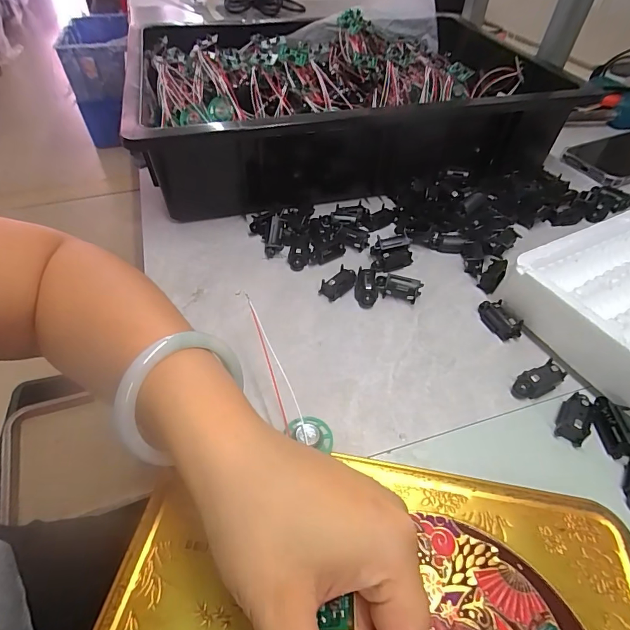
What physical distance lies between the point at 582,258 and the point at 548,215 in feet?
0.310

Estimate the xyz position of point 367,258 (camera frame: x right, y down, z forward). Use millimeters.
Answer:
(47, -50, 359)

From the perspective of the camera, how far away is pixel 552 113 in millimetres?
390

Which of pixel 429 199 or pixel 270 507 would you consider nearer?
pixel 270 507

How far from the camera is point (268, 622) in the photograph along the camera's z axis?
130mm

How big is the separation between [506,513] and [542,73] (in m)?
0.452

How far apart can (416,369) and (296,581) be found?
0.173m

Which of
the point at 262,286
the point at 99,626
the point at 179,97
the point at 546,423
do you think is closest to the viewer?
the point at 99,626

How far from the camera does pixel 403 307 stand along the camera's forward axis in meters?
0.319

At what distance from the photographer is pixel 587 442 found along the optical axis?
24.1 centimetres

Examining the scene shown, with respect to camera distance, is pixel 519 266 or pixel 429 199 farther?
pixel 429 199

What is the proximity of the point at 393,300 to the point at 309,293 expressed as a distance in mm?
67

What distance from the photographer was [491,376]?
0.276m

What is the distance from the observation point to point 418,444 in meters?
0.242

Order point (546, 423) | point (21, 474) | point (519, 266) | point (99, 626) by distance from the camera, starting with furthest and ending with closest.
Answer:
point (21, 474), point (519, 266), point (546, 423), point (99, 626)

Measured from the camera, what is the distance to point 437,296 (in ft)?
1.087

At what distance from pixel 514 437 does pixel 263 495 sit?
17.6 cm

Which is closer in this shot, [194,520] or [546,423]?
[194,520]

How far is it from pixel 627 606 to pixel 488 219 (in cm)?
29.6

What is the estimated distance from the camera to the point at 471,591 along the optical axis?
7.11 inches

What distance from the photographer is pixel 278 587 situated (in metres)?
0.131

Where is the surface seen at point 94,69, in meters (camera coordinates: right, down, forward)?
(-1.083, -1.208, 1.980)

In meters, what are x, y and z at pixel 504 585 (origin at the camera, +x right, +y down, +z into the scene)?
(0.086, 0.122, 0.182)
